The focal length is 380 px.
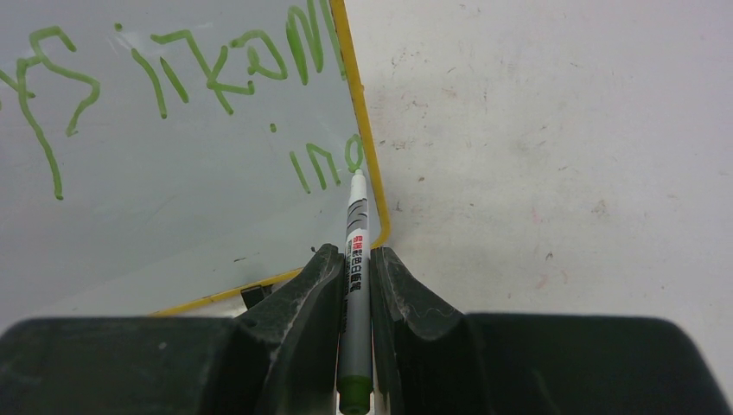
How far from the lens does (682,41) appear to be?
1.086 feet

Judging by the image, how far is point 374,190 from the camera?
0.690 feet

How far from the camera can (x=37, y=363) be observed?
29mm

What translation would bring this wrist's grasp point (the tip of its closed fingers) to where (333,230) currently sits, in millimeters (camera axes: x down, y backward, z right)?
(-5, -74, -15)

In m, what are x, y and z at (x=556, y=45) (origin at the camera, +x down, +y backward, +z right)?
(-0.148, -0.339, 0.176)

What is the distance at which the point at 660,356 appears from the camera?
3.0 cm

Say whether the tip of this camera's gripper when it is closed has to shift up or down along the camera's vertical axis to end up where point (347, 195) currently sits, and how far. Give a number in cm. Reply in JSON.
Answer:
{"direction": "up", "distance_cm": 2.5}

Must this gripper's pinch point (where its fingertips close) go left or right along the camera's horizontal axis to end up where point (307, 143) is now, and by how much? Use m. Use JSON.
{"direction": "left", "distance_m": 0.025}

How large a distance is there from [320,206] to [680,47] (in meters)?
0.356

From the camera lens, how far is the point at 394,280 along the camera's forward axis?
0.328ft

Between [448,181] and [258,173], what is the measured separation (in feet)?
0.504

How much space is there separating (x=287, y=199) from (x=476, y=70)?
8.92 inches

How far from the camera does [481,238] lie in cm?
26.7

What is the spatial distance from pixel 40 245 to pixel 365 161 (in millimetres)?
177

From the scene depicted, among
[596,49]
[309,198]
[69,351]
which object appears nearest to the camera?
[69,351]

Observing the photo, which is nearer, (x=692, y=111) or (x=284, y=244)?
(x=284, y=244)

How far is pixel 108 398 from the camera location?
0.028m

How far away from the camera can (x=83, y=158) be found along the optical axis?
17.0 cm

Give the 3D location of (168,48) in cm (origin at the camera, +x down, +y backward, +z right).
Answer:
(-6.3, -14.8, -7.8)

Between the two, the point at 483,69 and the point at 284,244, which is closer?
the point at 284,244

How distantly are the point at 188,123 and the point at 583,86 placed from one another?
1.028 ft

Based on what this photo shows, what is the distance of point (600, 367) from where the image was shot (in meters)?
0.030

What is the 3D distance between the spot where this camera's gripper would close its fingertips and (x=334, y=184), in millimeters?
62

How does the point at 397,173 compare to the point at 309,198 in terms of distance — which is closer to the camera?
the point at 309,198

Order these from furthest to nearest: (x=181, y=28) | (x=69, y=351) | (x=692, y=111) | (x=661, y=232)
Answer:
(x=692, y=111) > (x=661, y=232) > (x=181, y=28) > (x=69, y=351)

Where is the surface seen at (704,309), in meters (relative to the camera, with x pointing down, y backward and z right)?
(0.065, -0.235, 0.215)
